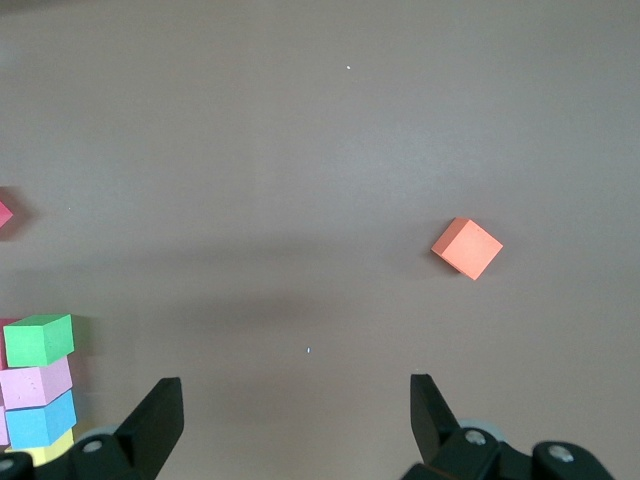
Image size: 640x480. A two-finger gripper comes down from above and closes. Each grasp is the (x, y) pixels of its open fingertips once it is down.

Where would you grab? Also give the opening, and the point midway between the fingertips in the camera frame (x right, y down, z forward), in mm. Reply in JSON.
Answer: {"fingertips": [[454, 275], [475, 219]], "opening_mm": 85, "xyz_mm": [205, 9, 556]}

